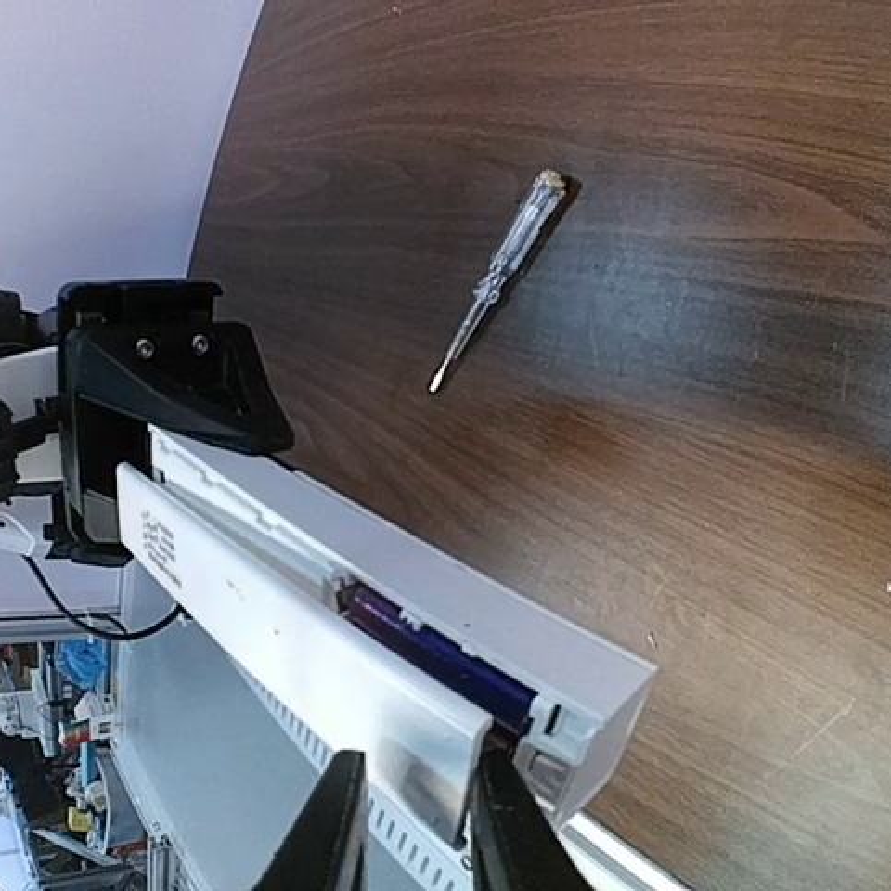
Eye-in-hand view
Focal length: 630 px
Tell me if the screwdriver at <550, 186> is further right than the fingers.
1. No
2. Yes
2.
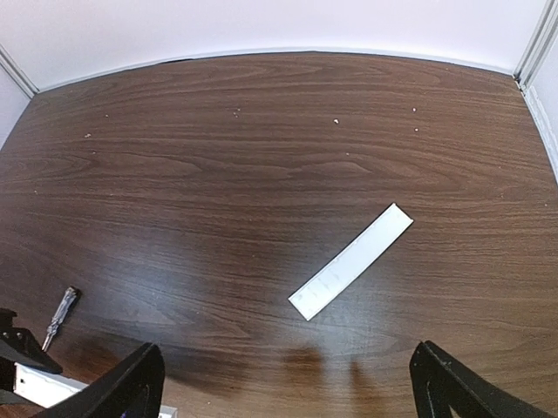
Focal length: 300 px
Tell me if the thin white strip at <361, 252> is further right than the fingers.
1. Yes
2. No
1.
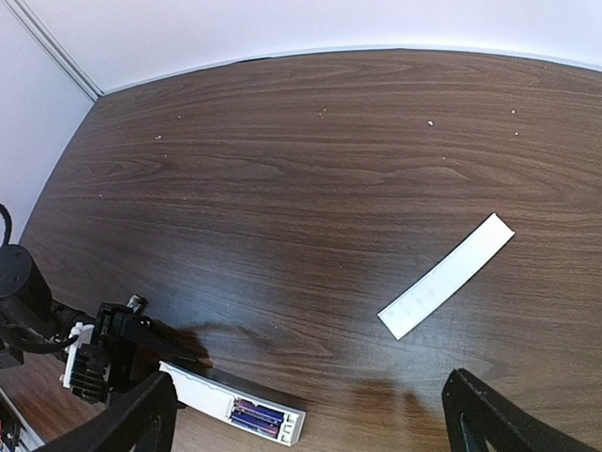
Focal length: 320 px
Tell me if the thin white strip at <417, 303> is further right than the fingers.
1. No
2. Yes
2.
